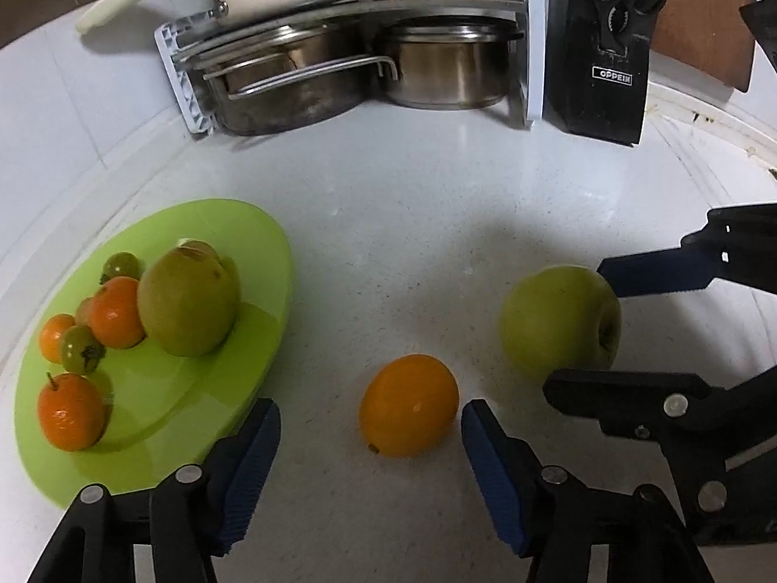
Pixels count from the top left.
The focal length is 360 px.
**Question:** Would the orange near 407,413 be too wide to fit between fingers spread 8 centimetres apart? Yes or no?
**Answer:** no

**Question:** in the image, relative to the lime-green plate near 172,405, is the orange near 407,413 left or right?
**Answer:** right

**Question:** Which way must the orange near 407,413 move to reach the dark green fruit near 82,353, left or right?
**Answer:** left

